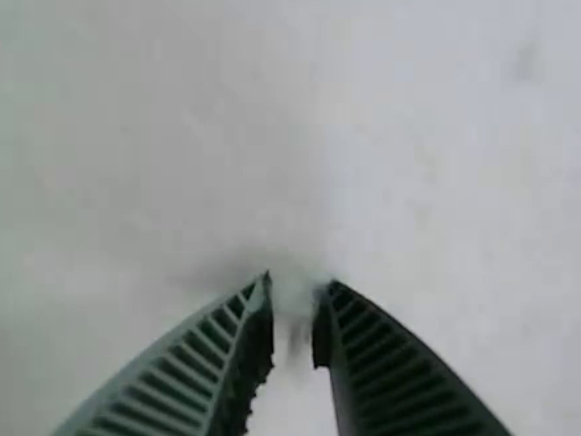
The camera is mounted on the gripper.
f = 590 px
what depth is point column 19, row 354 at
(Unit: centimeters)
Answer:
14.0 centimetres.
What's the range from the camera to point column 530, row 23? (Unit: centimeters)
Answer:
12.0 centimetres.
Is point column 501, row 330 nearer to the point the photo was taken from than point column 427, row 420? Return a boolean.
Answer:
False
